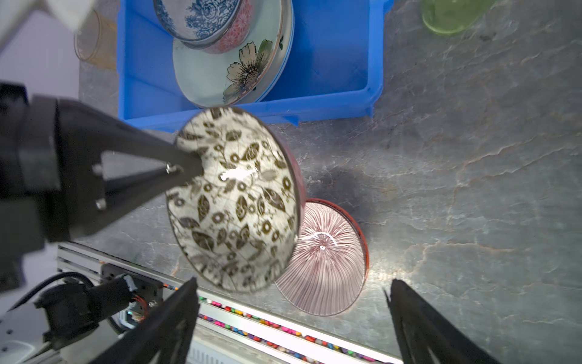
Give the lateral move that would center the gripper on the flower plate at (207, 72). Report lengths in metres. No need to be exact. 0.13 m to the left, roughly.
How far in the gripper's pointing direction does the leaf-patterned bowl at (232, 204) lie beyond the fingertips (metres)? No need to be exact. 0.10 m ahead.
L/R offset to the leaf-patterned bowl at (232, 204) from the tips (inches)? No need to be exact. About 2 in to the left.
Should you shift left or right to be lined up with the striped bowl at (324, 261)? It's right for the striped bowl at (324, 261).
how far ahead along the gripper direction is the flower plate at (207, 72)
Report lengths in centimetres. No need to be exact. 29 cm in the pointing direction.
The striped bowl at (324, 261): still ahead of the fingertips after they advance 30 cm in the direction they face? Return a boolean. False
